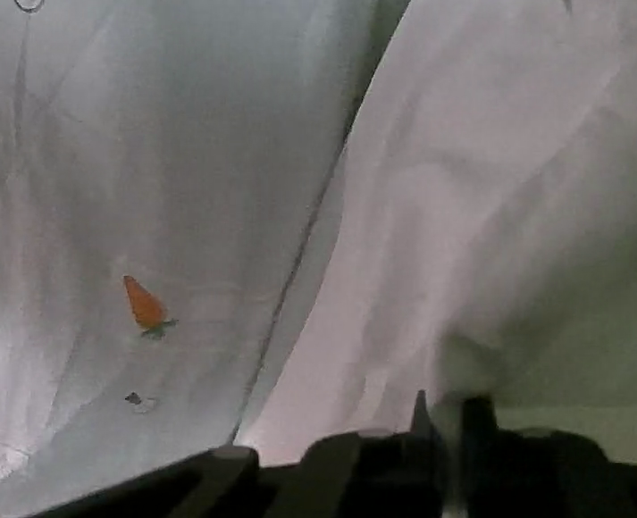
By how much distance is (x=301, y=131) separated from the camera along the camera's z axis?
51.2 cm

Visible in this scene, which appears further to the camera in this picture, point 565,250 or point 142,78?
point 142,78

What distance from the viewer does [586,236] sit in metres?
0.138

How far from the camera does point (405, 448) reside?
0.102 metres

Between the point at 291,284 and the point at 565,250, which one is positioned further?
the point at 291,284

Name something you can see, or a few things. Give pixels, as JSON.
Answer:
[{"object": "white garment", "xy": [632, 121]}]

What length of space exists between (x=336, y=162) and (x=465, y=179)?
0.190 metres

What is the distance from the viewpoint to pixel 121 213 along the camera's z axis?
50.0 cm

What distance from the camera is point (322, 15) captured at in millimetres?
457

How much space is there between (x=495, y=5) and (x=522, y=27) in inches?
1.00

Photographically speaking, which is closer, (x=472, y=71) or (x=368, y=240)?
(x=472, y=71)

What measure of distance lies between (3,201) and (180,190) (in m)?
0.143

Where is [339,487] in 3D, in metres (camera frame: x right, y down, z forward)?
(0.002, 0.029, 0.082)

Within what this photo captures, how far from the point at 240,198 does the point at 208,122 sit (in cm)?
7.4

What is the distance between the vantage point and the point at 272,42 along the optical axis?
18.05 inches

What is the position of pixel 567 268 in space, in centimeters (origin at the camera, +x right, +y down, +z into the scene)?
(5.4, 0.2, 13.8)

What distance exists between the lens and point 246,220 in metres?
0.544

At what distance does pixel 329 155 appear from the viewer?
1.759 feet
